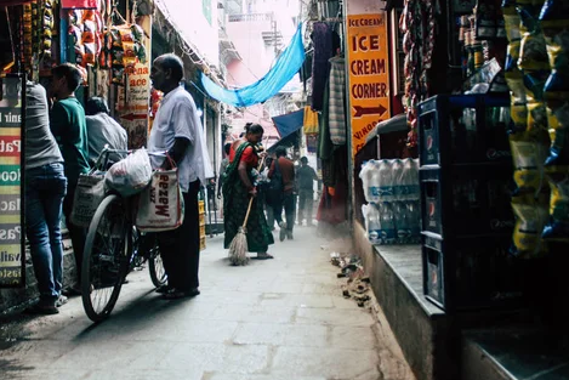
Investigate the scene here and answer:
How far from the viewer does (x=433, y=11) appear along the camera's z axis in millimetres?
4315

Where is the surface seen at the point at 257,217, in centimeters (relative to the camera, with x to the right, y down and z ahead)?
(-38, 39, 806)

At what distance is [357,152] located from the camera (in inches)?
317

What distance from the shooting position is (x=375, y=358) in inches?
127

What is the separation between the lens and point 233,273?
6.51 m

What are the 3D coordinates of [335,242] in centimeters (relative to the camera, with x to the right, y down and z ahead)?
(90, 92, 1014)

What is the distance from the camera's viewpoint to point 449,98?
241 cm

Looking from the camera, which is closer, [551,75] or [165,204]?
[551,75]

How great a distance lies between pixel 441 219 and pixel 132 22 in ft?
25.4

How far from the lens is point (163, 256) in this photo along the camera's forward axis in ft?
15.7

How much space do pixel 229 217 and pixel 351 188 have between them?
2.14 m

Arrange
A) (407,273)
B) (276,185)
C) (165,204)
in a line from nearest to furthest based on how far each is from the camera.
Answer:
1. (407,273)
2. (165,204)
3. (276,185)

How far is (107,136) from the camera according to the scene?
18.7 feet

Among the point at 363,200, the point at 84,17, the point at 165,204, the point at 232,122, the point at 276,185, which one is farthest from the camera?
the point at 232,122

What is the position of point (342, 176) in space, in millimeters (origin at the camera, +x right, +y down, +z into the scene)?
(1056, -245, 10397)

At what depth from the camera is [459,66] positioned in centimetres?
423

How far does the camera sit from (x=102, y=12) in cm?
696

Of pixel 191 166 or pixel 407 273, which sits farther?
pixel 191 166

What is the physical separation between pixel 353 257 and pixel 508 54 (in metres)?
5.20

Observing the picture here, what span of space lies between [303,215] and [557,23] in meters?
15.4

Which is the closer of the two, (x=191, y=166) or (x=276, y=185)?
(x=191, y=166)

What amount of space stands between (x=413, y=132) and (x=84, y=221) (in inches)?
108

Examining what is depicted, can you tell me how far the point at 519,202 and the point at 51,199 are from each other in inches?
138
